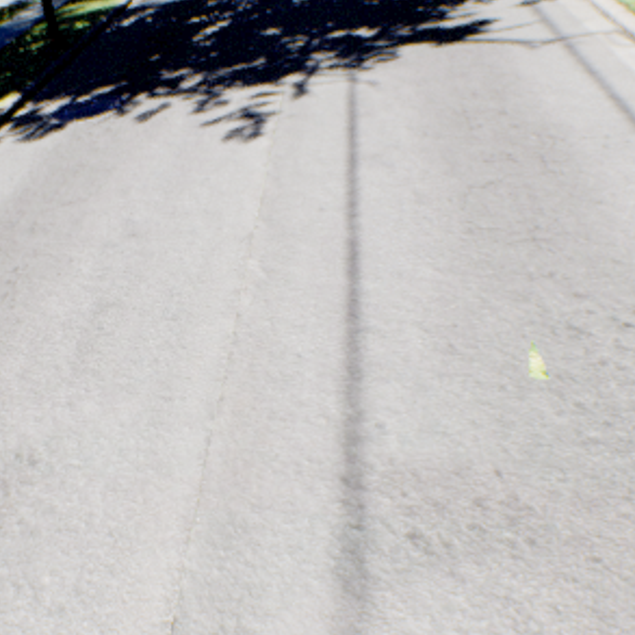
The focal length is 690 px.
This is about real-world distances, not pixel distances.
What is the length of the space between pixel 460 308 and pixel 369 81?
18.0 ft

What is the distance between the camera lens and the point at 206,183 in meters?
7.52

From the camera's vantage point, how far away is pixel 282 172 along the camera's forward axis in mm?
7569

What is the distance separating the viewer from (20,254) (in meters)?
6.52

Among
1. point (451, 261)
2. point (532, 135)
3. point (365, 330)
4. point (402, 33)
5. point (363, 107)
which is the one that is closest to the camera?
point (365, 330)

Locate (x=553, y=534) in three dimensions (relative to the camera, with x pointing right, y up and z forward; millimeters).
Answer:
(1097, -1062, 3660)

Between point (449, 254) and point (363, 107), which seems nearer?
point (449, 254)

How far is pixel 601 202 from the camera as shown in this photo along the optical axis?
6.45 metres

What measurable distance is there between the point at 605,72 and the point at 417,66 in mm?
2276

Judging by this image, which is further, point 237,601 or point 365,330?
point 365,330

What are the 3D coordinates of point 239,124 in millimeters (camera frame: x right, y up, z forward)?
(-1061, 2453, 8939)

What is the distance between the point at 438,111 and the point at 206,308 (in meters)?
4.43

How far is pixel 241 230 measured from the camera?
6.53 metres

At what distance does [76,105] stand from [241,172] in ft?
14.7

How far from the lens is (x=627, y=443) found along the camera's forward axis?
4.16 m

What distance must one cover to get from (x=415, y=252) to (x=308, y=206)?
133cm

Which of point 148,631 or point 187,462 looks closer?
point 148,631

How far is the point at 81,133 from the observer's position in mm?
9388

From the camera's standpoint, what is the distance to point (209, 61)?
11.6 meters

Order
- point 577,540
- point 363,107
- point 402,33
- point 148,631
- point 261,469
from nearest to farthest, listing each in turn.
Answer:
point 148,631, point 577,540, point 261,469, point 363,107, point 402,33

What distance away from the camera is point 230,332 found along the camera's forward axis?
519cm

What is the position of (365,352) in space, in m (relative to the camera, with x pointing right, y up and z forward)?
(0.28, -0.24, 4.92)

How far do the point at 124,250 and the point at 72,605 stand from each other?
3810 millimetres
